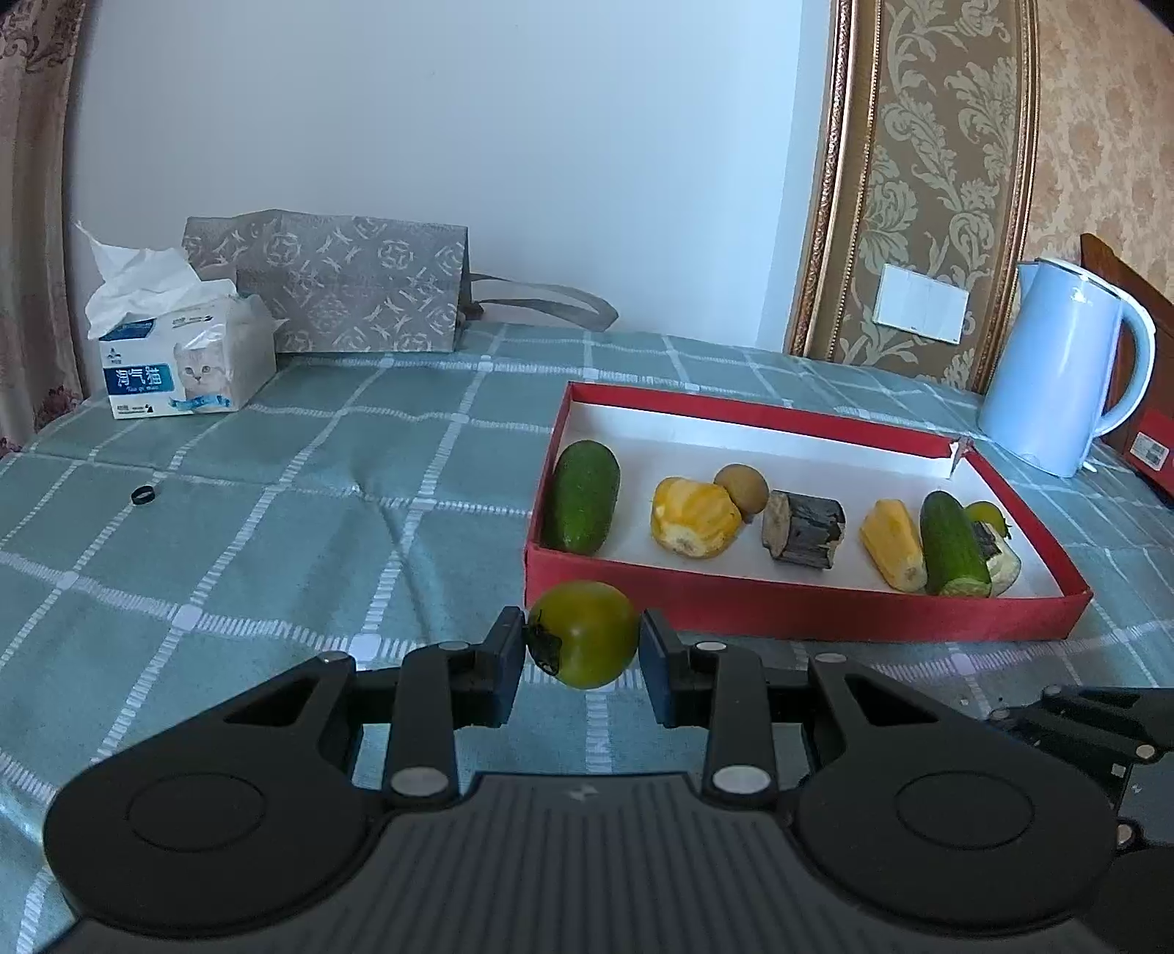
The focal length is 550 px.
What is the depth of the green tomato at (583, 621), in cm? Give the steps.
Actual size ≈ 3.0 cm
Opposite edges: (582, 689), (585, 581)
Apparent size = sqrt((585 - 582)^2 + (689 - 581)^2) = 108 px
Distance from the camera = focal length * actual size / apparent size = 550 * 3.0 / 108 = 15.3 cm
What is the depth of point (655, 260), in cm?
72.6
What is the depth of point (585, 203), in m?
0.683
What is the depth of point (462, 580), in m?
0.234
